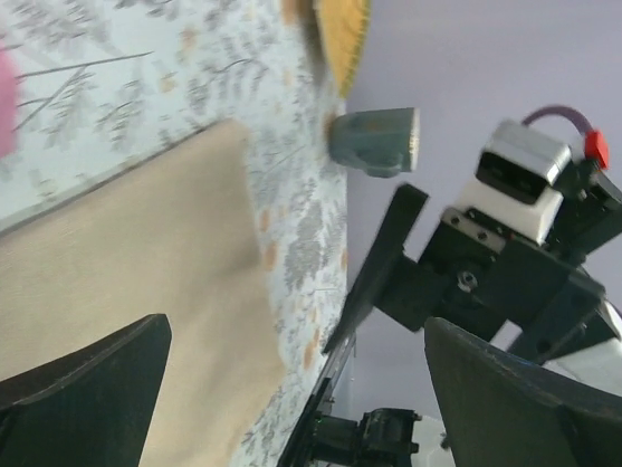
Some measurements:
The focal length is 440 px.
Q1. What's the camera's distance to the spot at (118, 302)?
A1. ~22.6 cm.

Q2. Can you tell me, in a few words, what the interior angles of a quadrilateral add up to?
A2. 360 degrees

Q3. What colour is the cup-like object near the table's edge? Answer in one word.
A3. Green

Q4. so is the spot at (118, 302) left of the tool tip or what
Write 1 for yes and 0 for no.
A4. 1

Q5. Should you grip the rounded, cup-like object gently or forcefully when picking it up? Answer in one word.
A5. Gently

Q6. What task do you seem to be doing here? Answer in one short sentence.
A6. I seem to be arranging items on a table.

